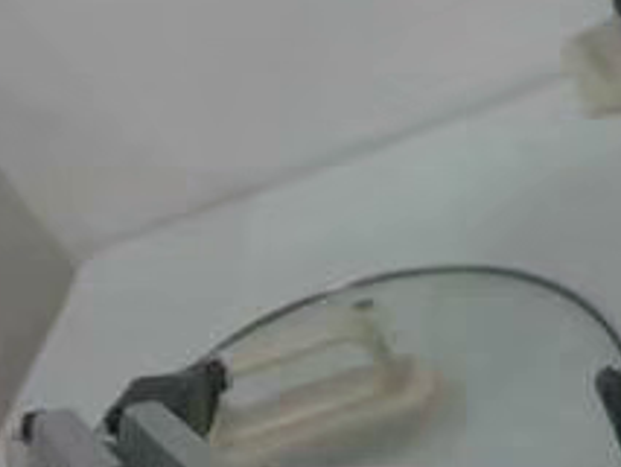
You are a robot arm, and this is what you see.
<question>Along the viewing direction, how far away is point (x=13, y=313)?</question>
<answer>Approximately 84 centimetres</answer>
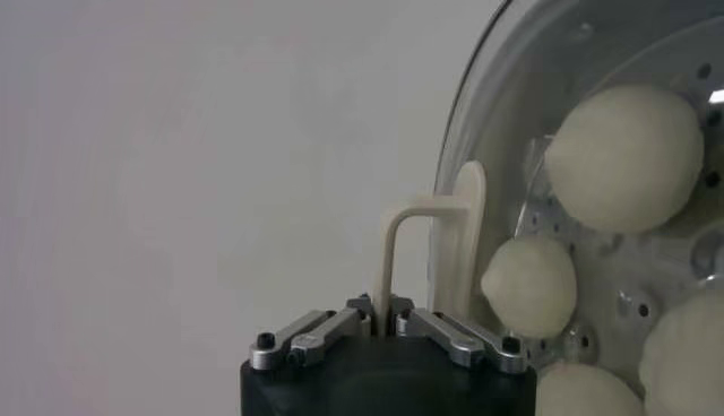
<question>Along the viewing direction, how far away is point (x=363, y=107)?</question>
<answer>Approximately 47 centimetres</answer>
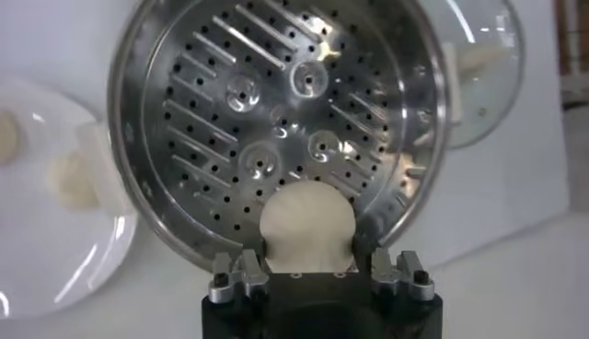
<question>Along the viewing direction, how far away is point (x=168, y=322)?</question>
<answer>Approximately 48 centimetres</answer>
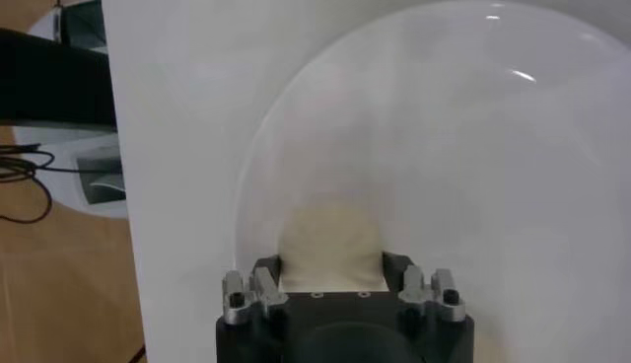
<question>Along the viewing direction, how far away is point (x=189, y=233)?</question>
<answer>Approximately 26 centimetres</answer>
